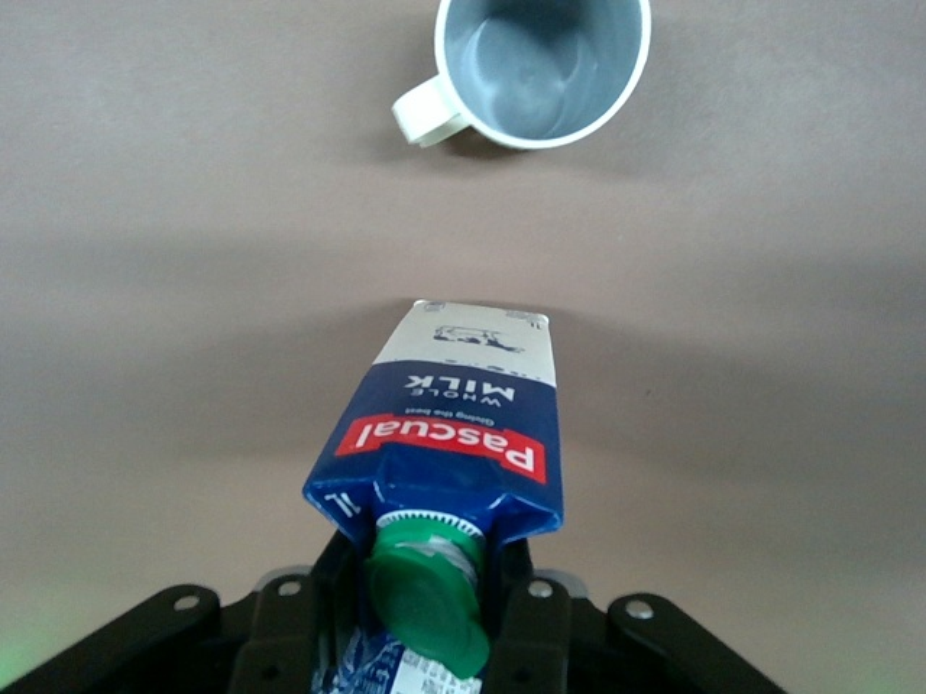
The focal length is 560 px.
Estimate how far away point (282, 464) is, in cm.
38.7
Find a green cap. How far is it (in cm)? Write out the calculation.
Location: (423, 593)
Edges: (419, 518), (431, 658)
Size in the image = √((431 - 419)² + (658 - 518)²) = 141 px
Physical size ≈ 3.2 cm
Distance = focal length × physical size / size in the image = 560 × 3.2 / 141 = 12.7 cm
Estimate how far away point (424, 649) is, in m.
0.13
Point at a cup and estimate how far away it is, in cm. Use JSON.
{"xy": [536, 73], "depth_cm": 30.1}
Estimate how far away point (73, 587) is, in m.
0.43
